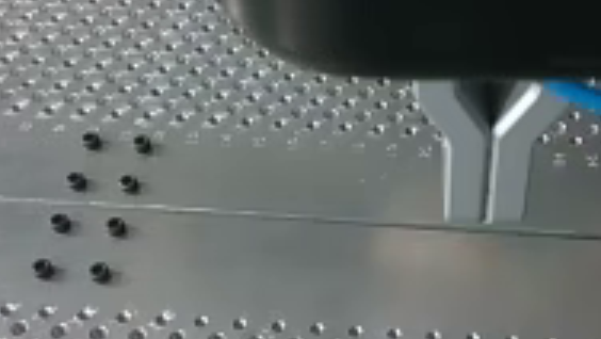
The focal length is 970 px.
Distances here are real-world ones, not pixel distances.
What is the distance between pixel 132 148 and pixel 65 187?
0.04 metres

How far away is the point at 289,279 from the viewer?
523mm

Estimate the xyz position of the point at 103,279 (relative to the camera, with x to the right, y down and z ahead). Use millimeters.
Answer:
(-103, 58, 530)

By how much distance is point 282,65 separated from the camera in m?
0.63

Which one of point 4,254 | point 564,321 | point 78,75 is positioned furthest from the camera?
point 78,75

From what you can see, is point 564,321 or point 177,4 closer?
point 564,321

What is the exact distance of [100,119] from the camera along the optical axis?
0.61 meters

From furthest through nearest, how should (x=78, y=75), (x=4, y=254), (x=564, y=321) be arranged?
(x=78, y=75) → (x=4, y=254) → (x=564, y=321)

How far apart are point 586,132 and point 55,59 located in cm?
33.8

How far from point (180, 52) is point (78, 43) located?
2.66 inches

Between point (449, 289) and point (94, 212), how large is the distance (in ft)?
0.67

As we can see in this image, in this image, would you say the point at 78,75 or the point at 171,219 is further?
the point at 78,75

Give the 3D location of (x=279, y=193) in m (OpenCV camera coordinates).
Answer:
(-0.012, 0.014, 0.560)

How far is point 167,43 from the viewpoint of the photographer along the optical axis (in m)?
0.65

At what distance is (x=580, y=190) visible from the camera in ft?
1.79

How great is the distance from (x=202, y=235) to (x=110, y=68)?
0.15 m

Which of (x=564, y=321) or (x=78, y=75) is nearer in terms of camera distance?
(x=564, y=321)

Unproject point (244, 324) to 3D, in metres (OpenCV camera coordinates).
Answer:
(-0.028, 0.080, 0.510)

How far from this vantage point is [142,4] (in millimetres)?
671

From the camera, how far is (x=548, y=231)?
531 millimetres

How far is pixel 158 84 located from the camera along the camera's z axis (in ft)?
2.04

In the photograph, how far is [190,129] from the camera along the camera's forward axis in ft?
1.96

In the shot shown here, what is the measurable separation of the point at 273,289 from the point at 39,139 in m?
0.18
